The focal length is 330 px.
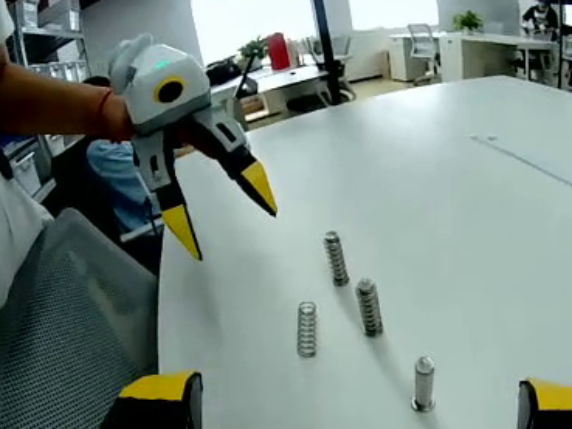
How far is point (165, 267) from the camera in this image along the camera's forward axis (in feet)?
1.390

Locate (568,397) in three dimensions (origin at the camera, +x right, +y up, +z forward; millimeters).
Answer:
(113, -78, 83)

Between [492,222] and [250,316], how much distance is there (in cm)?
29.0

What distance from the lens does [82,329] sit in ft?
0.872

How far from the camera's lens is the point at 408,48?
3.971 meters

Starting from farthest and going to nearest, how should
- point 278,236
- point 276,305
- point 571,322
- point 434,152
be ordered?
1. point 434,152
2. point 278,236
3. point 276,305
4. point 571,322

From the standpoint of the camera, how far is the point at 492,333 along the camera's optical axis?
0.710ft

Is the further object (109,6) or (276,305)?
(109,6)

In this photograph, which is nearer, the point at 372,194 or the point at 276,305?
the point at 276,305

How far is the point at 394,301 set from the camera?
0.915 ft

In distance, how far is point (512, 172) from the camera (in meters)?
0.407

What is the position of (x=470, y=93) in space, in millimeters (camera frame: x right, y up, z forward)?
(517, 361, 798)

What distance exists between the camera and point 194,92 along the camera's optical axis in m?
0.266

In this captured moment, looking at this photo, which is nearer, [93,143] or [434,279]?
[434,279]

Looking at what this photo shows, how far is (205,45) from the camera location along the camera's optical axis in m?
3.764

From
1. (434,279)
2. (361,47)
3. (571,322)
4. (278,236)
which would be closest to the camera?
(571,322)

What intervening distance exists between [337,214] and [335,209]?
1.1cm

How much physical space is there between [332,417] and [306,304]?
116 mm

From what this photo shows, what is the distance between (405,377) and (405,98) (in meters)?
0.818

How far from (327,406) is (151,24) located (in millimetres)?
4513

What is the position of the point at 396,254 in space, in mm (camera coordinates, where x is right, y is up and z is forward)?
(115, -43, 331)

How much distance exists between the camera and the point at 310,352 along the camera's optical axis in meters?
0.256

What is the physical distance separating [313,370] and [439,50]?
437.3cm
